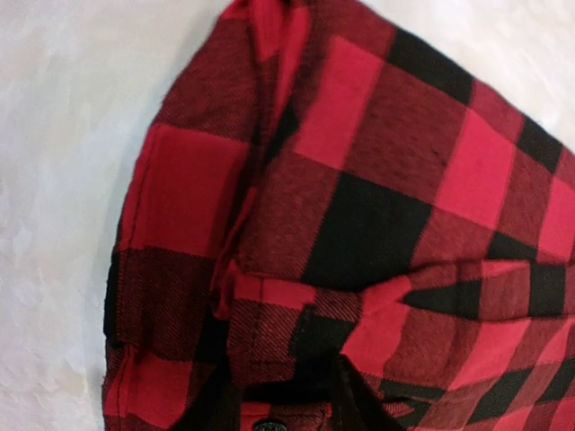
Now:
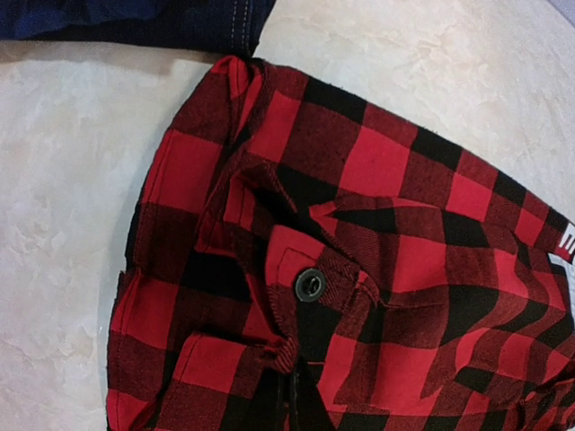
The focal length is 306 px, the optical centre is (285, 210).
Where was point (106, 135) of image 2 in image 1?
[85, 77]
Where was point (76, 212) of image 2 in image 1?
[43, 199]
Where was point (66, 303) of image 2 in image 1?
[41, 328]
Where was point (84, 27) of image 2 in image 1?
out of view
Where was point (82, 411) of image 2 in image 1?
out of view
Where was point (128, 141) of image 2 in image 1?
[119, 85]
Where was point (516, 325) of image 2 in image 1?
out of view
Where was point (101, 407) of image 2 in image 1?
out of view
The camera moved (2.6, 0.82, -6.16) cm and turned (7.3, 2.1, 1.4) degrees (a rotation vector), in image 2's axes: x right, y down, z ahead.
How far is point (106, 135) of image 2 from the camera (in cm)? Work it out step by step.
Match in image 1: (85, 77)
Lens distortion: too large to triangulate
Estimated depth ≈ 15.2 cm
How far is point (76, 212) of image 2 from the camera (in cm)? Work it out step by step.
Match in image 1: (43, 199)
Lens distortion: too large to triangulate
Estimated depth ≈ 14.8 cm
